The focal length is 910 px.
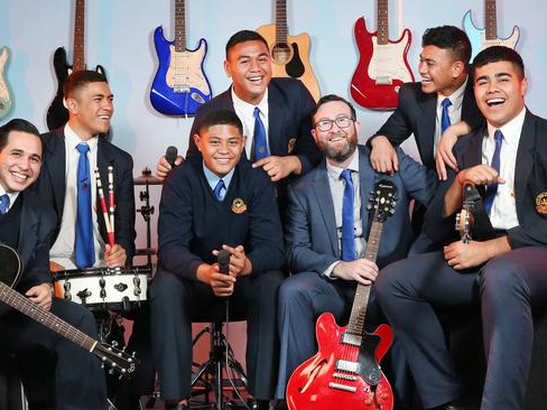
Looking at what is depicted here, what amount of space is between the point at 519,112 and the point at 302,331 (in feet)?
4.24

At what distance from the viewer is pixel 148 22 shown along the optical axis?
18.6ft

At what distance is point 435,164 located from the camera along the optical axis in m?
4.31

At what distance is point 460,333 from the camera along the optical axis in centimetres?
383

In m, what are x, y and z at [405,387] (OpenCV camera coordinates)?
(0.58, 0.80, 3.99)

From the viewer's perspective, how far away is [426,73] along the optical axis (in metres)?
4.31

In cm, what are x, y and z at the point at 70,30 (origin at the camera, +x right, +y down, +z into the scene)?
(-128, -110, 569)

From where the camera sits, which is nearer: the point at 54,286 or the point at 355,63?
the point at 54,286

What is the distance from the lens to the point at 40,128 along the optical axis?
18.6 feet

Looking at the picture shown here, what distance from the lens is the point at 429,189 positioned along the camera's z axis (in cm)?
422

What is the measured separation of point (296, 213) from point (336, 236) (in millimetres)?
230

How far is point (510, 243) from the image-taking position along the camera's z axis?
3.61 m

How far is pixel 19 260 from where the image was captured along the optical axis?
145 inches

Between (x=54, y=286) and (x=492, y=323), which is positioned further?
(x=54, y=286)

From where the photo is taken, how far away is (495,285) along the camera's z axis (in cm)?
338

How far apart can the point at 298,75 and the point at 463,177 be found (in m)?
2.03

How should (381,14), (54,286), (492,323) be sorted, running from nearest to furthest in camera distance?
1. (492,323)
2. (54,286)
3. (381,14)

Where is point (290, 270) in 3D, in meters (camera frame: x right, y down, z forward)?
(0.08, 0.31, 4.27)

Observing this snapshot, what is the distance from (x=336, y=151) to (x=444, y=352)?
1050 mm

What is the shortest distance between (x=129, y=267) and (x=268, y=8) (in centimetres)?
221

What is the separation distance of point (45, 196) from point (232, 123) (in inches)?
41.5

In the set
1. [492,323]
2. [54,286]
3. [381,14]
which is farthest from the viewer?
[381,14]

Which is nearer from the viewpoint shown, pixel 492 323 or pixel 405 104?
pixel 492 323
